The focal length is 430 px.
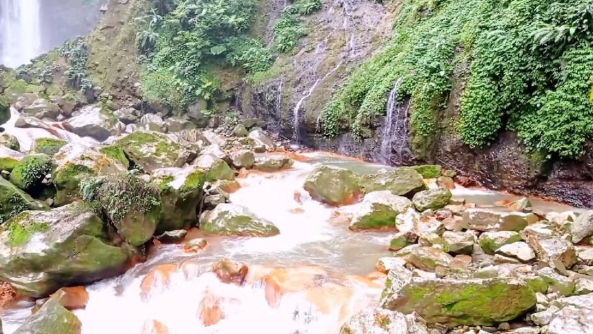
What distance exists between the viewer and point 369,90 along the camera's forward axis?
38.5 ft

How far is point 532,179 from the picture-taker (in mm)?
7729

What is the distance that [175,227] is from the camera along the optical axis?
6857 mm

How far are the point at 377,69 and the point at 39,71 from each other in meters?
17.2

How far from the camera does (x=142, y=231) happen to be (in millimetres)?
6044

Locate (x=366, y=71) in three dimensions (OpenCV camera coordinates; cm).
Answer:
(208, -284, 1267)

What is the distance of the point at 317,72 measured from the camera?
1474cm

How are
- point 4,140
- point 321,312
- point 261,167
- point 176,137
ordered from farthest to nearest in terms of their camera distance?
point 176,137
point 261,167
point 4,140
point 321,312

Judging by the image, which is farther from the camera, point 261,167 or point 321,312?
point 261,167

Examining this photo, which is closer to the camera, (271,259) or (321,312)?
(321,312)

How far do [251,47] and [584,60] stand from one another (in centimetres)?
1278

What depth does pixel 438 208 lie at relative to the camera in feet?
23.0

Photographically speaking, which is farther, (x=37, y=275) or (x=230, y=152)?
(x=230, y=152)

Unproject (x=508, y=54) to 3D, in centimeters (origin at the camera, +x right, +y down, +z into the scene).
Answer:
(403, -214, 809)

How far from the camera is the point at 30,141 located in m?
12.4

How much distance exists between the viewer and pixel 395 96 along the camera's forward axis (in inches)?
411

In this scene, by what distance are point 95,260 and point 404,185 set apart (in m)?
5.14

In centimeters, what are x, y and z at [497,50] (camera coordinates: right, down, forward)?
(392, -227, 830)

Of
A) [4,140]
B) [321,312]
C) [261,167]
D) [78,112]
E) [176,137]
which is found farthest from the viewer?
[78,112]

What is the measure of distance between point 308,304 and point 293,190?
429cm

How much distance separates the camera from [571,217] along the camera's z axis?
6.02 meters

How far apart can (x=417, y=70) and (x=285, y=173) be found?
3.99 meters

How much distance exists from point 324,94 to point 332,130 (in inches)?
60.3
